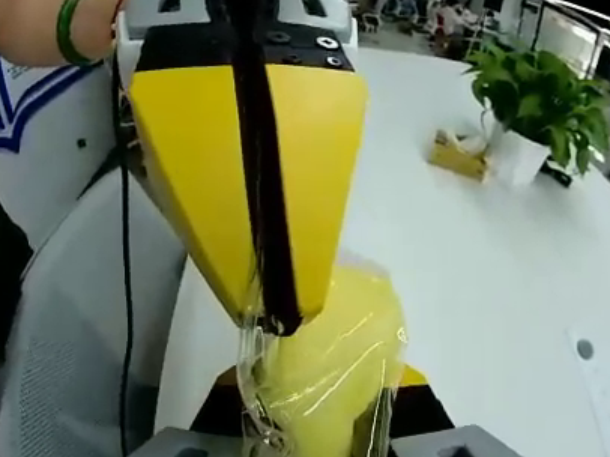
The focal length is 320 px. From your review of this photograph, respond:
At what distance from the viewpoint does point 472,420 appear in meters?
0.28

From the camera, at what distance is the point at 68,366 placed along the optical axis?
0.25m

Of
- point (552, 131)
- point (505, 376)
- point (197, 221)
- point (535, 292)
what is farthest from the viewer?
point (552, 131)

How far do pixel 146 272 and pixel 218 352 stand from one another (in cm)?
14.6

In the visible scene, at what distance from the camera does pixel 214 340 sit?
359 millimetres

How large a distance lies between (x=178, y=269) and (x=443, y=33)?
581.1 centimetres

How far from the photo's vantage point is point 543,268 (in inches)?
17.42

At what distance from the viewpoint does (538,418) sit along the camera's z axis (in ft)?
0.86

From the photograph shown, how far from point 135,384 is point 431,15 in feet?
20.10

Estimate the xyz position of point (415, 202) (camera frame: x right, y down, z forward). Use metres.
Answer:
(0.203, -0.048, 0.559)

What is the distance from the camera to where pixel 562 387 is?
0.941 feet

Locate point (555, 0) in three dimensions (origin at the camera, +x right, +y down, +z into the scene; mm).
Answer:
(4308, -3945, 3088)

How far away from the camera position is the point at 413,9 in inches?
171.70

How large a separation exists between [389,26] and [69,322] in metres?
5.99

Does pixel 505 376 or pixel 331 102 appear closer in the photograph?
pixel 331 102

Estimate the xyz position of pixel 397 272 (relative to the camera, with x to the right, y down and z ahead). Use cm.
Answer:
(13.3, 6.5, 44.2)

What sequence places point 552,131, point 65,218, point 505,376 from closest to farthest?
point 65,218 < point 505,376 < point 552,131

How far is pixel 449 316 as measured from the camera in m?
0.39

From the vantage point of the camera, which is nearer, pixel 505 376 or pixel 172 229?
pixel 505 376

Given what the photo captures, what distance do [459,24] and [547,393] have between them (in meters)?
5.91

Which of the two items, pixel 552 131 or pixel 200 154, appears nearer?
pixel 200 154

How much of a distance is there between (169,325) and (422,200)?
47.9cm

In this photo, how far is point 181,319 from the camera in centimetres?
37.6
